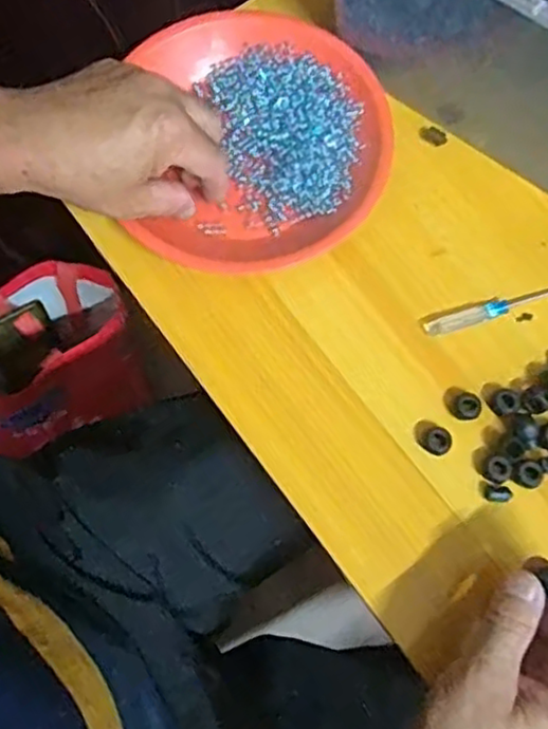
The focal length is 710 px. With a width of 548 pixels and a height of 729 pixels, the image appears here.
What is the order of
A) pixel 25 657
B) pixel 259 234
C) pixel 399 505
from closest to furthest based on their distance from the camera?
pixel 25 657 → pixel 399 505 → pixel 259 234

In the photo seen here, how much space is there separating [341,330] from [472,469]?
0.122 m

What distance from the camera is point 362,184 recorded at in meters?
0.482

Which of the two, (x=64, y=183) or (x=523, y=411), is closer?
(x=64, y=183)

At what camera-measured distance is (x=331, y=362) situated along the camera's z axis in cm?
47.8

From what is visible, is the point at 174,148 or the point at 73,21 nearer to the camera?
the point at 174,148

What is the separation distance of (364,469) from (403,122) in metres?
0.251

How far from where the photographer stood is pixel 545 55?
1.332 feet

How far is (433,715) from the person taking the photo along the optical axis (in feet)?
1.164

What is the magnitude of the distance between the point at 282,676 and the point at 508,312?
32.7cm

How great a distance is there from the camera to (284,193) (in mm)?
493

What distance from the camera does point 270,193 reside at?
0.495m

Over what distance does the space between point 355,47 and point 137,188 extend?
21.3 centimetres

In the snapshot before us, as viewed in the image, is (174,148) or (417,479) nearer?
(174,148)

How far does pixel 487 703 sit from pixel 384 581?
0.098 metres

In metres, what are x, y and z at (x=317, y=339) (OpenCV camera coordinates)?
(0.029, -0.016, 0.482)

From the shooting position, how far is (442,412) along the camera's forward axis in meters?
0.461

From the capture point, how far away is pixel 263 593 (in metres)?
0.943

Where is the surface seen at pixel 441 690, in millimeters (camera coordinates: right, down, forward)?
(84, 164, 359)

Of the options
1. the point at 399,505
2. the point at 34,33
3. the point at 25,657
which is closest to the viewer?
the point at 25,657

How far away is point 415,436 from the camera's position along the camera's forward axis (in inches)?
18.00

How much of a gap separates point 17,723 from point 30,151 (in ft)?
0.928

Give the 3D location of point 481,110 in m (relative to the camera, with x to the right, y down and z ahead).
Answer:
(0.139, -0.170, 0.492)
